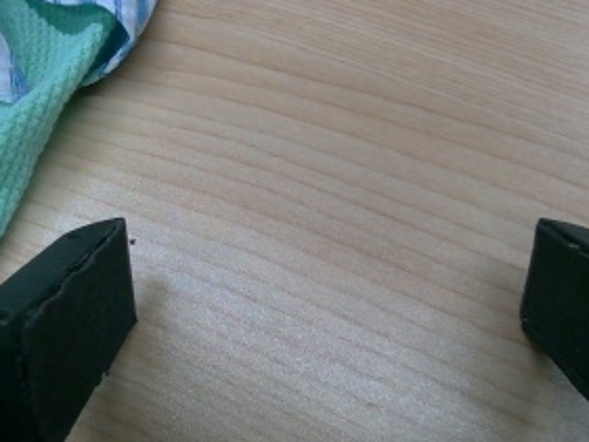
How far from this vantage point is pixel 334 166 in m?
0.12

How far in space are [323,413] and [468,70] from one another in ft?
0.33

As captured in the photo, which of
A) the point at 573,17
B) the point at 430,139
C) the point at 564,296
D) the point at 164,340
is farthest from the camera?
the point at 573,17

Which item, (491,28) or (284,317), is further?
(491,28)

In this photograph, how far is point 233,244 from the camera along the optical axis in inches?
4.20

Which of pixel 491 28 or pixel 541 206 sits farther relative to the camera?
pixel 491 28

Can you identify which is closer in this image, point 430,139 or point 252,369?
point 252,369

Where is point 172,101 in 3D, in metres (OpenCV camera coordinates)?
(-0.034, -0.033, 0.126)

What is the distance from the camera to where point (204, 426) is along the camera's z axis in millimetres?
89

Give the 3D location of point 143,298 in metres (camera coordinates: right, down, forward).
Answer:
(-0.033, 0.017, 0.101)

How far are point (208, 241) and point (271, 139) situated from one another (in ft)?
0.11

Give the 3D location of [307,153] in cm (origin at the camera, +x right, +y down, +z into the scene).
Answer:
(0.3, -1.7, 11.8)

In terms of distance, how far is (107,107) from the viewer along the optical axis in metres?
0.12

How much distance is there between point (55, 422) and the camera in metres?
0.06

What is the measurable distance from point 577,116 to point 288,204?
8.3 centimetres

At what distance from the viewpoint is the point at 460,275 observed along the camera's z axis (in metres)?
0.10

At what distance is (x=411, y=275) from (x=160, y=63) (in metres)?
0.09

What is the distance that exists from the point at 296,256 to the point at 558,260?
52 mm

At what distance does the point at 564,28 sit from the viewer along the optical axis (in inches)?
5.47

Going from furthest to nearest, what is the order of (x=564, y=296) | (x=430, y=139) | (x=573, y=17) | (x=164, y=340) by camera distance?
(x=573, y=17) → (x=430, y=139) → (x=164, y=340) → (x=564, y=296)

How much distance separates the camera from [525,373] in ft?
0.31

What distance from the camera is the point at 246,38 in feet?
0.45

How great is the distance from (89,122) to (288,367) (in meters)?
0.08
